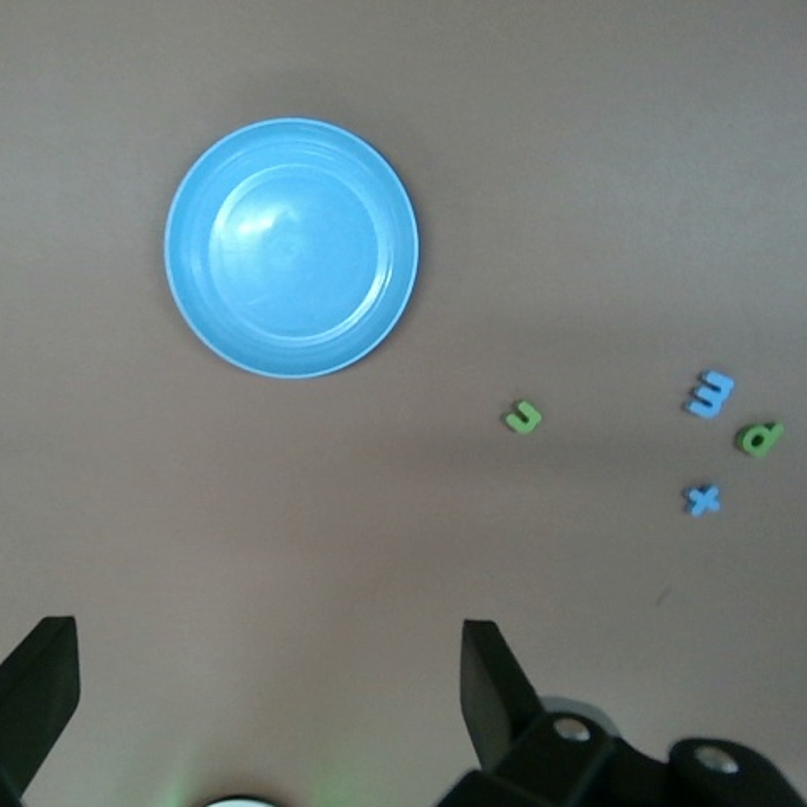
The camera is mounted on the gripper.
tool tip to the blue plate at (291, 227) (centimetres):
41.5
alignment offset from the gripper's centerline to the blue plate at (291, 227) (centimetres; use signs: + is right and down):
(-0.5, -17.7)
